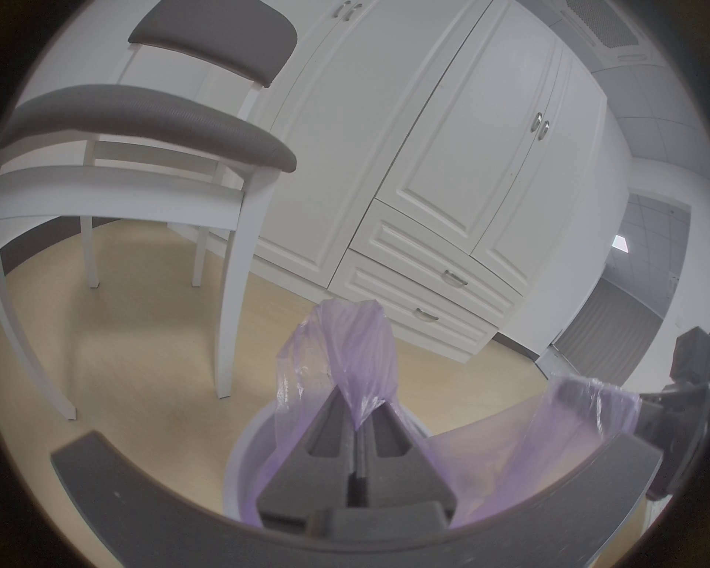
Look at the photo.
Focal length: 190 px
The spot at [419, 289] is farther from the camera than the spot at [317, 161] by 168 mm.
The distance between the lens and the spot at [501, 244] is 604 mm.
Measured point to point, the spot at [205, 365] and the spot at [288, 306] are 348 mm apart.
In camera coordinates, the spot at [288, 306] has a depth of 656 mm.
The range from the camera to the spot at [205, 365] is 335 mm.
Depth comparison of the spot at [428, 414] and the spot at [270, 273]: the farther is the spot at [270, 273].
